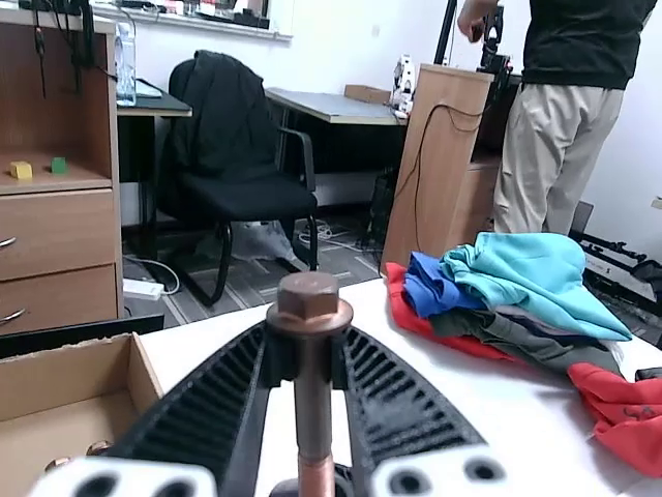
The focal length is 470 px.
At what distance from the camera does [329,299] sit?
118 millimetres

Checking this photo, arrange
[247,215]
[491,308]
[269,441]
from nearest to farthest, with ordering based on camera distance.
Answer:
1. [269,441]
2. [491,308]
3. [247,215]

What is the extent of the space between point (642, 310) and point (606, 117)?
1.01 m

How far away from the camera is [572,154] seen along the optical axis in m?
1.67

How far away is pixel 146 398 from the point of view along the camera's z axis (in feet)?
1.06

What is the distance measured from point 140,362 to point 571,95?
5.043 ft

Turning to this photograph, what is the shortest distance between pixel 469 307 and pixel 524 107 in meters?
1.34

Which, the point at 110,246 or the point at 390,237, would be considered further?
the point at 390,237

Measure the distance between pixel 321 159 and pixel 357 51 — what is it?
67.1 centimetres

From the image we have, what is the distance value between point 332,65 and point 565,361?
2.47 meters

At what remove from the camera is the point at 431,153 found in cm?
195.1

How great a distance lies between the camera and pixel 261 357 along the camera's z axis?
0.11m

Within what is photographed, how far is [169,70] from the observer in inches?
85.34

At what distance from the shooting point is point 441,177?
192.8cm

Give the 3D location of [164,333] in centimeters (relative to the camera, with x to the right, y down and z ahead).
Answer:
(-15.9, 8.1, 44.4)

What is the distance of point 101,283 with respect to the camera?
1.20 m

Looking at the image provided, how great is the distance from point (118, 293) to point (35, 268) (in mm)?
205

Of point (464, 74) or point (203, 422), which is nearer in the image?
point (203, 422)

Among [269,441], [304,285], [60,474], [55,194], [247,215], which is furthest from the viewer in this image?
[247,215]

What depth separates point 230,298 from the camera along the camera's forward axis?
1.88m

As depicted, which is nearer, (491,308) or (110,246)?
(491,308)

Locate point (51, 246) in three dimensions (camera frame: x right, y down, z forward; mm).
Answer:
(-654, -3, 1092)

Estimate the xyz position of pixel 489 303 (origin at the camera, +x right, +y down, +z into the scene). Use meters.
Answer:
(0.145, 0.051, 0.430)
